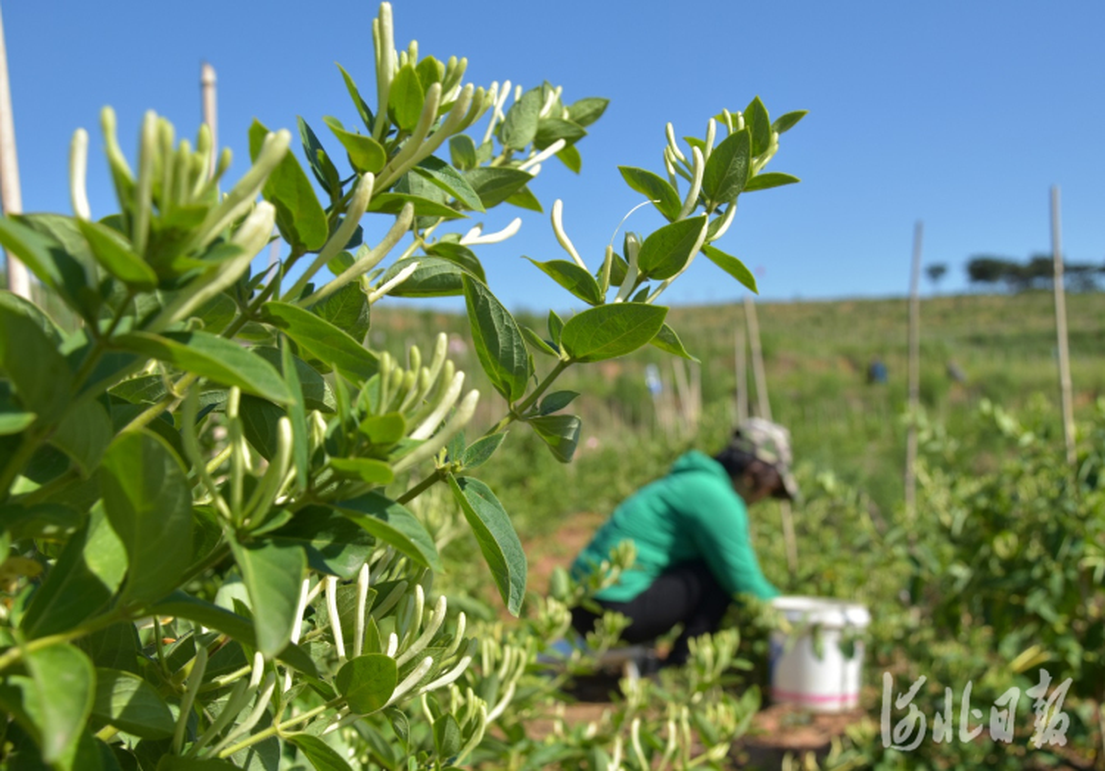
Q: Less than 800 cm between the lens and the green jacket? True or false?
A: True.
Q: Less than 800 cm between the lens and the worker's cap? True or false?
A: True.
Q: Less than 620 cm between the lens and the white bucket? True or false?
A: True.
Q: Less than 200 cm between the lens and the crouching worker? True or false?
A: False.
